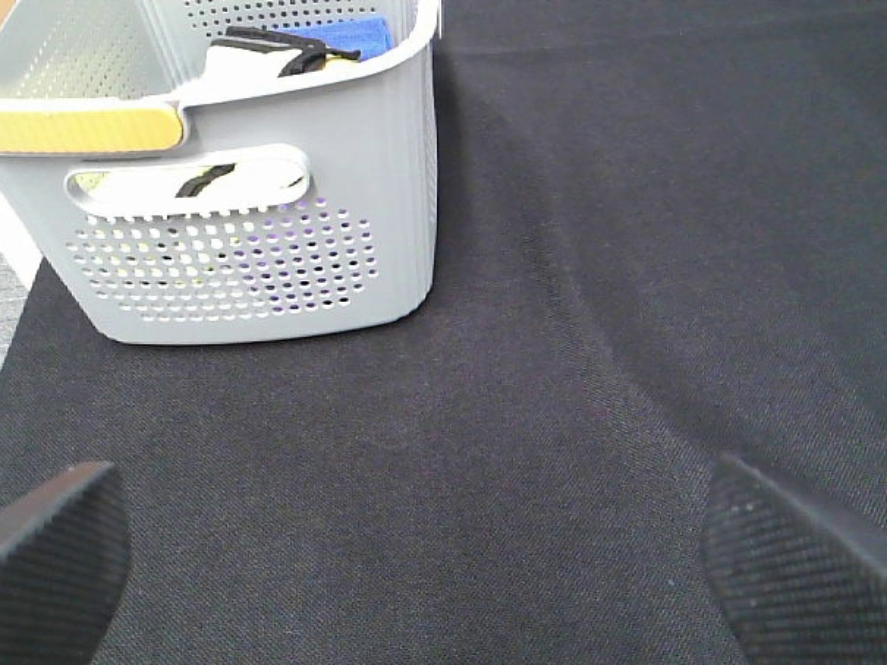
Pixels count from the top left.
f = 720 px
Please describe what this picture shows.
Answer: A grey plastic basket with a yellow-orange handle grip, holding several fabric-like items, stands on a dark cloth, with two ridged dark gripper fingers visible at the lower edges.
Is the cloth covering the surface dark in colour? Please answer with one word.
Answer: Yes
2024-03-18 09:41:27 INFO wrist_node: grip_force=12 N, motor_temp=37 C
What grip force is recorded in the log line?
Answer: 12 N
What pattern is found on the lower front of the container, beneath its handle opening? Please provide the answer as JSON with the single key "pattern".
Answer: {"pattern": "rows of small round holes"}
Distance between end-effector fingertips and the grey basket at (264, 218)? Reply in plain English.
Answer: The gap from the gripper tips to the grey basket at (264, 218) is around 0.280 m.
